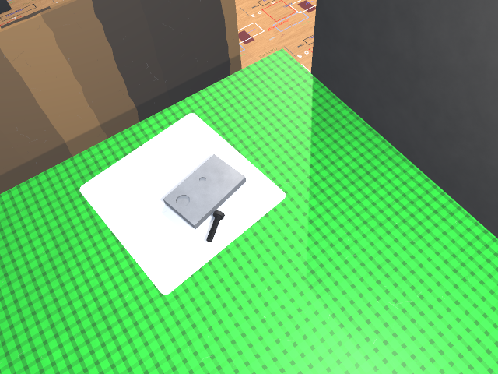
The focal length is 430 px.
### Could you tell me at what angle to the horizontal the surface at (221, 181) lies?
0 degrees.

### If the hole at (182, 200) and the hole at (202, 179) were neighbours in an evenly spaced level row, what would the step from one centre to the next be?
0.062 metres.

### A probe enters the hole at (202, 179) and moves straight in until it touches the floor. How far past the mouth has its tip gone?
0.004 metres.

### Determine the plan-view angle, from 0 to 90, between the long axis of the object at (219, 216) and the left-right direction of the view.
73 degrees.

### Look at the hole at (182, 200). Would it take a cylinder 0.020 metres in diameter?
Yep.

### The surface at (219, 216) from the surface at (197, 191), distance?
0.077 metres.

